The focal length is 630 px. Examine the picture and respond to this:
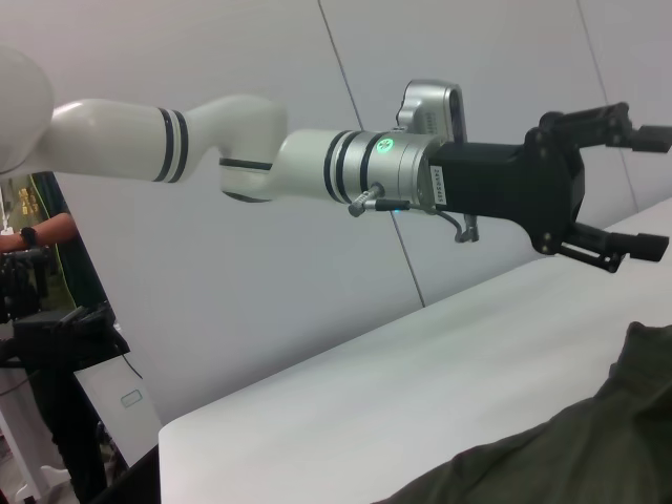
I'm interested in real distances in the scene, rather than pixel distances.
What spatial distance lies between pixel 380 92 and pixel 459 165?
1.624 feet

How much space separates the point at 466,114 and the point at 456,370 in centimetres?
45.0

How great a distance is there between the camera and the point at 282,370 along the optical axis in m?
0.880

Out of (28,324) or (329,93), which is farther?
(28,324)

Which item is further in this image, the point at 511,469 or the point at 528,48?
the point at 528,48

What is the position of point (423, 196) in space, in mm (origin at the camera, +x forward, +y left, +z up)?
(470, -60, 43)

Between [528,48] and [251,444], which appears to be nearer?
[251,444]

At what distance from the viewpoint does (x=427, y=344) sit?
75.0 centimetres

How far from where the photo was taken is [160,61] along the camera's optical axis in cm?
82.6

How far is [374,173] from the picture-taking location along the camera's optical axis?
1.588ft

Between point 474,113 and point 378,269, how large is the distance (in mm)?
273

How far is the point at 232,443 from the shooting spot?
0.663 m

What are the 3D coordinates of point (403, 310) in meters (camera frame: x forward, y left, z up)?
(0.932, -0.090, -0.082)

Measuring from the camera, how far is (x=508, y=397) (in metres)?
0.542

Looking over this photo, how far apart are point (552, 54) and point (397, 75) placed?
0.837 ft

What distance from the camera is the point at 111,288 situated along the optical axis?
0.828 metres

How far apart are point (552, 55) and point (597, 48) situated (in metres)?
0.080

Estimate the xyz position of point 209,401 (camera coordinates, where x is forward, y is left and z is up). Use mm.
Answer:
(854, 178, -197)

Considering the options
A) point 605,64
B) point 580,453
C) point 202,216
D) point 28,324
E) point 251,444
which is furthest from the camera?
point 28,324

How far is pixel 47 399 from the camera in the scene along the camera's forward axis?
168.8 cm

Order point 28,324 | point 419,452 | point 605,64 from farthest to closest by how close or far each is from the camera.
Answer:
point 28,324 → point 605,64 → point 419,452

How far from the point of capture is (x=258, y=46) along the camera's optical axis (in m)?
0.861

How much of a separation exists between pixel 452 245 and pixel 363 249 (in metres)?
0.137
